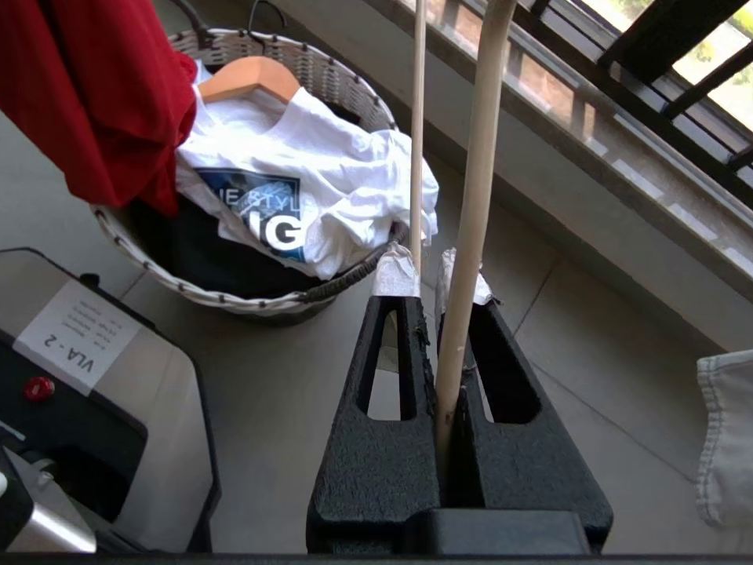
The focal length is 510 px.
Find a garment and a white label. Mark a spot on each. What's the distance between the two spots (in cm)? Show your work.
Garment: at (309, 175), depth ≈ 58.9 cm
White label: at (79, 332), depth ≈ 58.4 cm
Offset in the image plane ≈ 32.1 cm
Depth offset = 58.9 - 58.4 = 0.5 cm
Straight-line distance = sqrt(offset in the image plane^2 + depth offset^2) = sqrt(32.1^2 + 0.5^2) = 32.1 cm
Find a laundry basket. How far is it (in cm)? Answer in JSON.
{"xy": [215, 45], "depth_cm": 64.6}
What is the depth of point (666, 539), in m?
0.93
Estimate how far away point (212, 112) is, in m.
0.60
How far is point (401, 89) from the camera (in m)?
0.96
